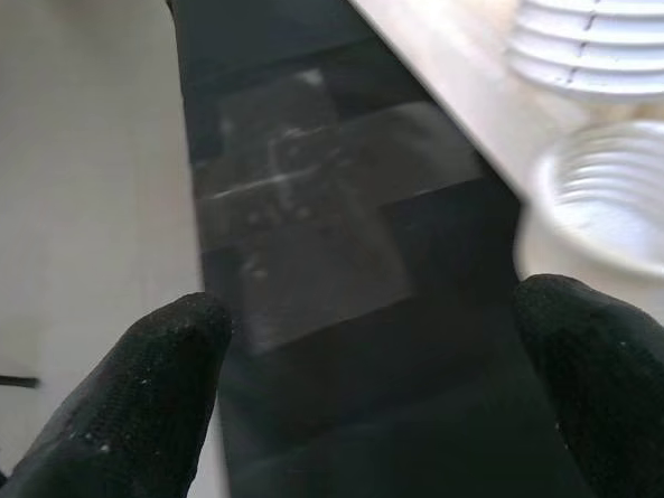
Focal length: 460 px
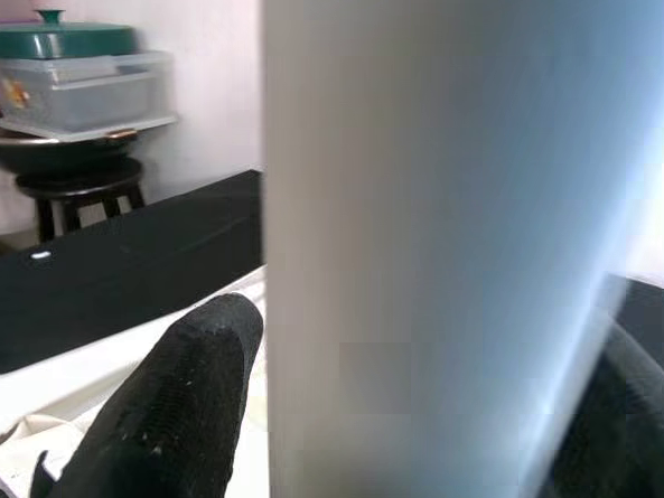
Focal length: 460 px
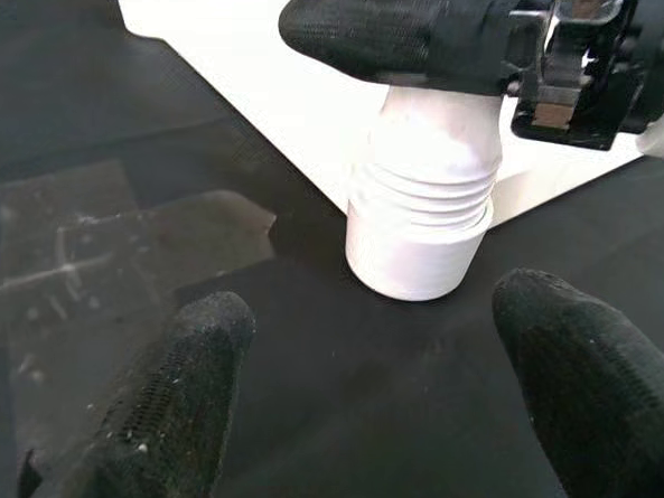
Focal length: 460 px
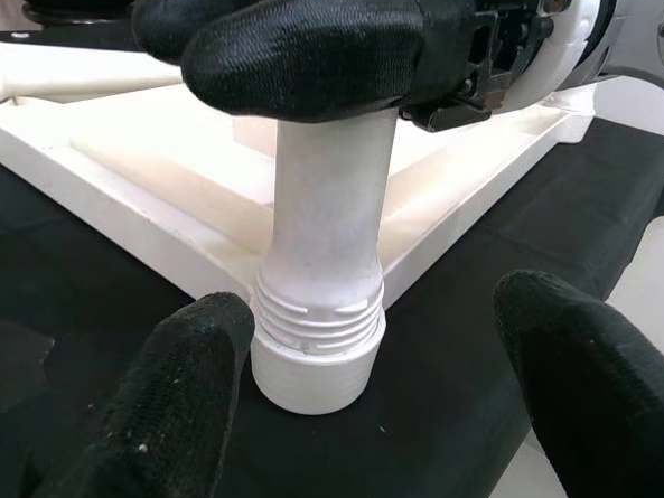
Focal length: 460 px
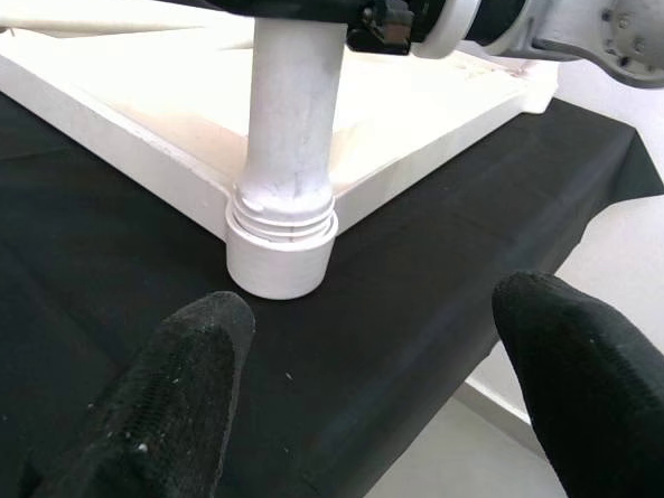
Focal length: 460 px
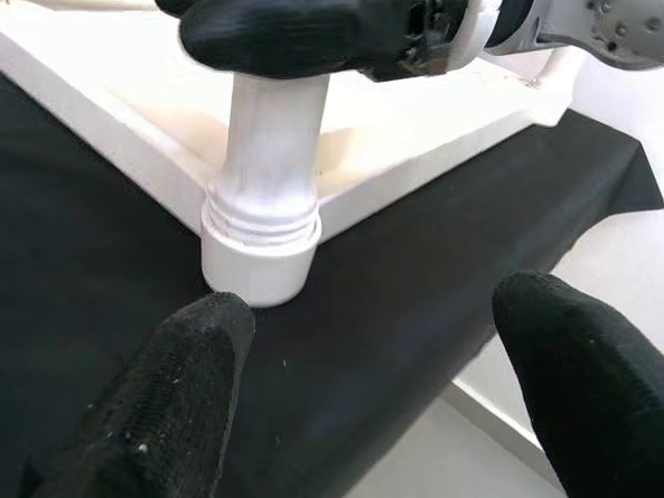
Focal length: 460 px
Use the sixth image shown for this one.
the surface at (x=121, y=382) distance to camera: 7 cm
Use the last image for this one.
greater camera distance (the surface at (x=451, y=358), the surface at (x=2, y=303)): the surface at (x=451, y=358)
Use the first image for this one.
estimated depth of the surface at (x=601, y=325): 7 cm
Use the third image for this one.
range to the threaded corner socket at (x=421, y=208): 17 cm
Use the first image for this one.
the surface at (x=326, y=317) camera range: 23 cm
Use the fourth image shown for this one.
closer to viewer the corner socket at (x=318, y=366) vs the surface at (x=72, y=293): the corner socket at (x=318, y=366)
